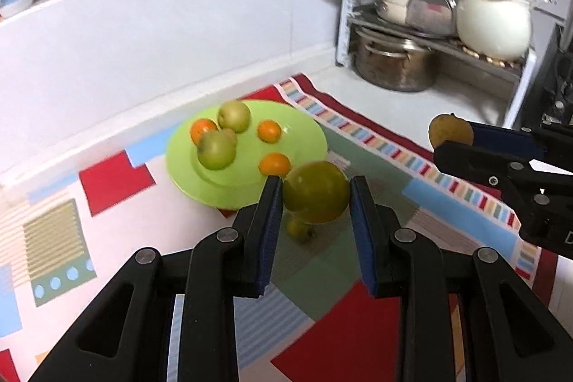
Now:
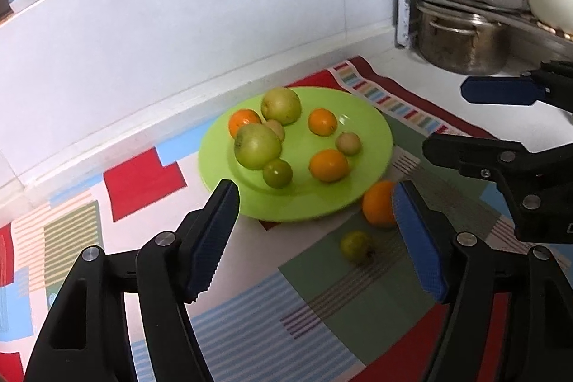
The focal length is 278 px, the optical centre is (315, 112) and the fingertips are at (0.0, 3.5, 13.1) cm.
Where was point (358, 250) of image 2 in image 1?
[301, 231]
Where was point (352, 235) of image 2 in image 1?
[295, 219]
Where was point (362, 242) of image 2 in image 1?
[304, 224]
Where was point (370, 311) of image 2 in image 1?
[314, 278]
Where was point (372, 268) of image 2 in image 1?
[314, 245]
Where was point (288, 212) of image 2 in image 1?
[242, 203]
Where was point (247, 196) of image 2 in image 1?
[208, 190]
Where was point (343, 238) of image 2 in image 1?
[288, 222]
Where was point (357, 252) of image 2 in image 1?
[300, 232]
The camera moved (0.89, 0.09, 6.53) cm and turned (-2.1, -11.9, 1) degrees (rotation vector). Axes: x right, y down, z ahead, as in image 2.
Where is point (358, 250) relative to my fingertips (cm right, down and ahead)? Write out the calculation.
Match in image 1: (301, 231)
Lens distortion: too large to triangulate
Depth by eye ≈ 19.2 cm
Right of the camera ≈ 3.3 cm
Down from the camera ≈ 10.6 cm
Offset = (right, down, depth) − fingertips = (3.3, 10.6, 19.2) − (0.0, 3.5, 13.1) = (3.3, 7.1, 6.1) cm
If I closed now, would that point be between the fingertips? no
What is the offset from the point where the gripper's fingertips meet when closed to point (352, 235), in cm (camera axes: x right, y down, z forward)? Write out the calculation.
Match in image 1: (295, 219)
Lens distortion: too large to triangulate
Depth by eye ≈ 20.3 cm
Right of the camera ≈ 2.9 cm
Down from the camera ≈ 9.7 cm
Offset = (right, down, depth) − fingertips = (2.9, 9.7, 20.3) − (0.0, 3.5, 13.1) = (2.9, 6.2, 7.2) cm
If I closed now, would that point be between the fingertips? no
